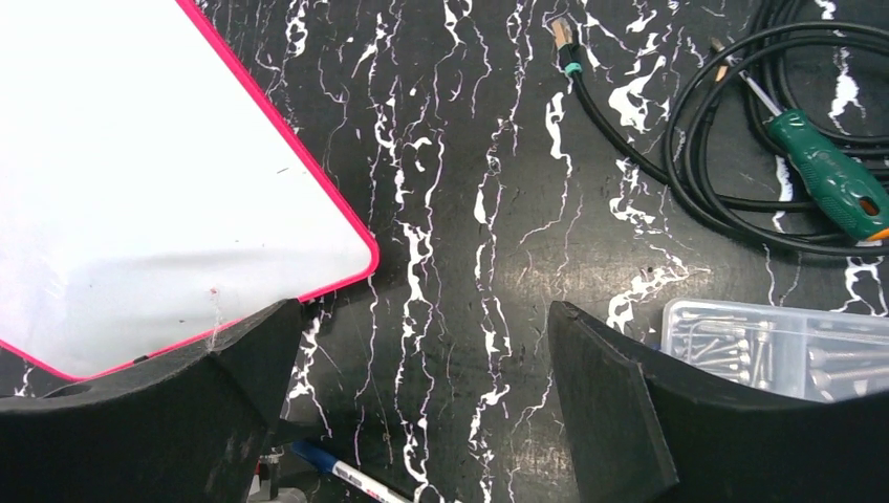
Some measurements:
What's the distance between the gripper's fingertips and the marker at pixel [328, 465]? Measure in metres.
0.258 m.
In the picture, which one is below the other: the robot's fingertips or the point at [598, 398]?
The point at [598, 398].
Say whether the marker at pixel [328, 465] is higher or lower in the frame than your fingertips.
Lower.
